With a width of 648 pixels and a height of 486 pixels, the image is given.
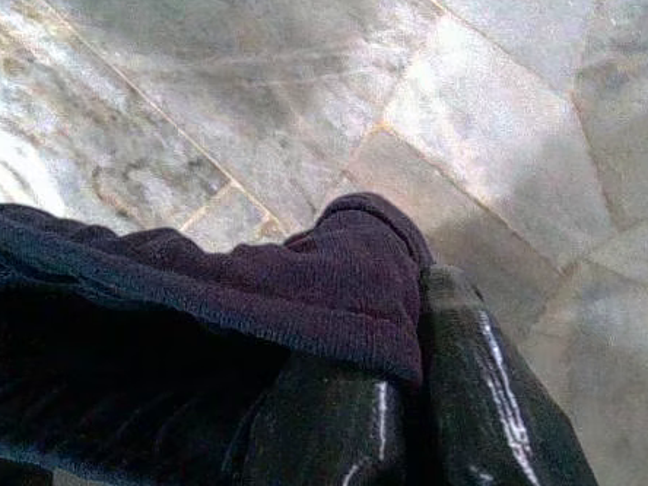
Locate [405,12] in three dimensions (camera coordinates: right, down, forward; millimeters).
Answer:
(102, -288, 748)

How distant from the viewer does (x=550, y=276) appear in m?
0.704

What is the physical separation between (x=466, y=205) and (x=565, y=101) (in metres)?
0.174

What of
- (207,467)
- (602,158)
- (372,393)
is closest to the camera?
(372,393)

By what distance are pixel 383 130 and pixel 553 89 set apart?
0.212 meters

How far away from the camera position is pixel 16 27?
79.7cm

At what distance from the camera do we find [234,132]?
29.56 inches

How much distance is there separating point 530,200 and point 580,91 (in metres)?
0.146

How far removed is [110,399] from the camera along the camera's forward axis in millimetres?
101

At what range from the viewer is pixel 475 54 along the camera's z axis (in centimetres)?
73.4

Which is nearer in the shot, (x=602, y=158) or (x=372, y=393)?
(x=372, y=393)

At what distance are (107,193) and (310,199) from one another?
257 mm

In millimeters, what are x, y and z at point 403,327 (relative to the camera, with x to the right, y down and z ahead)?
(9, 10, 67)

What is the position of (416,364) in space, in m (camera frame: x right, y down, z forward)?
(0.010, 0.013, 0.064)

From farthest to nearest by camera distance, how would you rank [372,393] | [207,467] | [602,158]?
1. [602,158]
2. [207,467]
3. [372,393]

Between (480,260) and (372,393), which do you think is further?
(480,260)

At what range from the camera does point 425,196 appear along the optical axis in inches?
28.47

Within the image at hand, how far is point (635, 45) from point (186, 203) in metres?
0.583

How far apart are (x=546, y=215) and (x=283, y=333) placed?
27.56 inches

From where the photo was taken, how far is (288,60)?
754mm

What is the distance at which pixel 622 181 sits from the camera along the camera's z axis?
0.704m

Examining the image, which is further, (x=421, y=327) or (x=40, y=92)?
(x=40, y=92)

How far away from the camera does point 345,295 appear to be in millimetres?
69
